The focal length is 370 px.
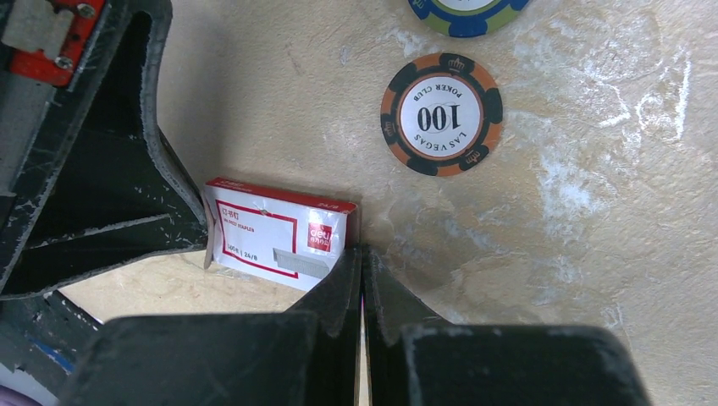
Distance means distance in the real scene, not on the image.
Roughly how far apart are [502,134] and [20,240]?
0.133 metres

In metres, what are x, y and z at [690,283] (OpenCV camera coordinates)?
(0.102, 0.024, 0.115)

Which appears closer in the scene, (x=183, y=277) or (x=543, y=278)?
(x=543, y=278)

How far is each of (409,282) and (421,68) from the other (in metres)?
0.082

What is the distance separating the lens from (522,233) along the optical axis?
12.7 centimetres

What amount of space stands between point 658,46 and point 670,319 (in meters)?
0.086

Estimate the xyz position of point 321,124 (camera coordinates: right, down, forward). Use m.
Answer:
(-0.017, -0.031, 0.139)

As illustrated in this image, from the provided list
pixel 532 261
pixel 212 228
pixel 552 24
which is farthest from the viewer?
pixel 212 228

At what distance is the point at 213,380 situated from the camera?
1.19 inches

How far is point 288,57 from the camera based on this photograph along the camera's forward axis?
13.4cm

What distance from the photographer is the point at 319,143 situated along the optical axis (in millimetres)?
142

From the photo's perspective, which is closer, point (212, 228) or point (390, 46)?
point (390, 46)

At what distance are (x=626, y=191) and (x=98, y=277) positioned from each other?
27.8 centimetres

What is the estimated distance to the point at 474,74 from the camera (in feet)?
0.370

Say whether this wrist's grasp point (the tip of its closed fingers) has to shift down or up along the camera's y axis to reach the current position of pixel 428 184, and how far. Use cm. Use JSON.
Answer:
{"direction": "up", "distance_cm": 3.4}

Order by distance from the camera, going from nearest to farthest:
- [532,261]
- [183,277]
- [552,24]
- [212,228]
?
[552,24] < [532,261] < [212,228] < [183,277]

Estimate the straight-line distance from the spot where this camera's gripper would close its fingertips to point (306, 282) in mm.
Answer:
23

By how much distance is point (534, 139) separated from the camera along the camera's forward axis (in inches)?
4.55

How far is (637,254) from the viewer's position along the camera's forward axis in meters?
0.117

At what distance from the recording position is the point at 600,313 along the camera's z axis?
12.8cm

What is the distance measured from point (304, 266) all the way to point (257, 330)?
0.115 meters

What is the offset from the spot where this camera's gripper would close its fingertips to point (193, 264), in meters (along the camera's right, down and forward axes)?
(-0.089, 0.004, 0.044)

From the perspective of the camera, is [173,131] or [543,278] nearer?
[543,278]

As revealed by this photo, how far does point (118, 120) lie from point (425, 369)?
9.7 centimetres

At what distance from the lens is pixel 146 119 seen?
92 mm

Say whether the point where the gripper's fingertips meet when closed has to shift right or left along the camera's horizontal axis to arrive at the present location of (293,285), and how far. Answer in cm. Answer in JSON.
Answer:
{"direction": "left", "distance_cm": 2.8}

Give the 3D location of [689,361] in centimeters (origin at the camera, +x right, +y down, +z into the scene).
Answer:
(11.0, 5.2, 12.3)
